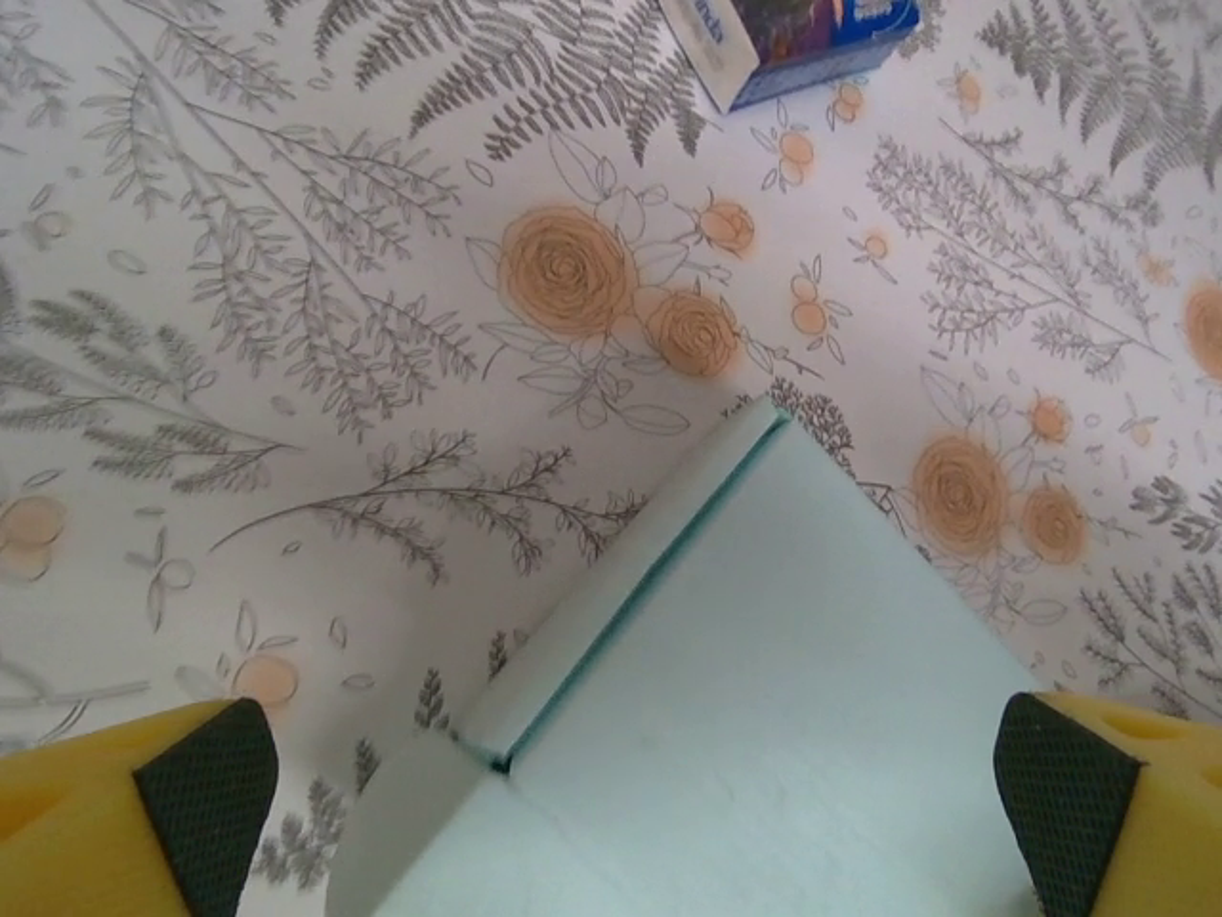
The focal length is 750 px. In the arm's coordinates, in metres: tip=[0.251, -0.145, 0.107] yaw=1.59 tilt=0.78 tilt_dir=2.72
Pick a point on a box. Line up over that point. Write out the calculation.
Box: pixel (753, 48)
Going straight down, the gripper lands at: (519, 701)
Offset right in the image: about 0.068 m
Offset up in the image: about 0.179 m
Image right, in the arm's axes = (cos(yaw), sin(yaw)) = (cos(1.59), sin(1.59)) = (-0.019, 1.000)
Image up, in the arm's axes = (-sin(yaw), cos(yaw)) = (-1.000, -0.019)
Move = offset right * image right + offset up * image up = 0.068 * (-0.019, 1.000) + 0.179 * (-1.000, -0.019) = (-0.180, 0.065) m
Goal = tip + move = (0.251, -0.145) + (-0.180, 0.065) = (0.071, -0.080) m
Length of the move = sqrt((-0.180)^2 + 0.065^2) = 0.191 m
Lined up to begin with (within 0.02 m)? 0.191 >= 0.02, so no
